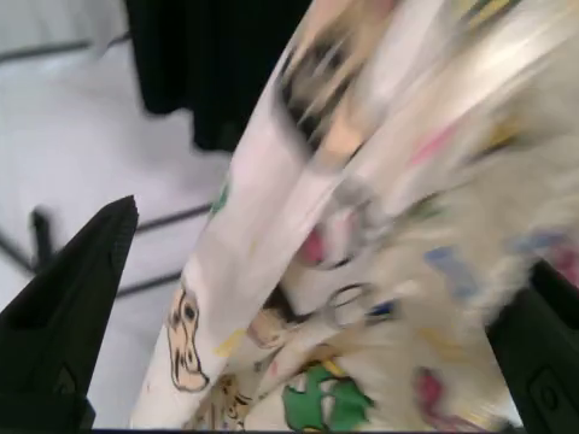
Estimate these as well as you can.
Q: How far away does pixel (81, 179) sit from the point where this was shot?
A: 96.7 cm.
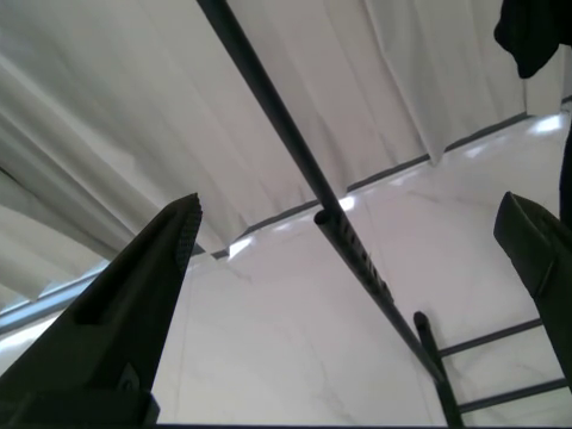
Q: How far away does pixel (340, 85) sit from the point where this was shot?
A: 121.0 cm.
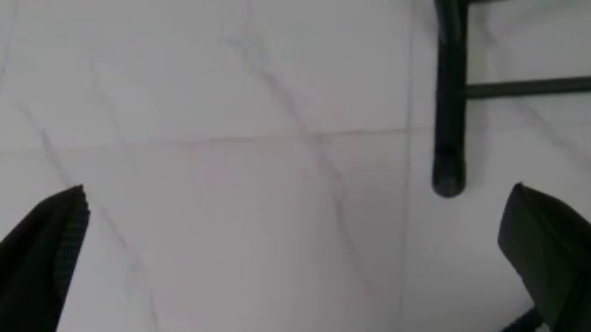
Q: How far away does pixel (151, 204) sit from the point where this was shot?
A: 83.1 cm.
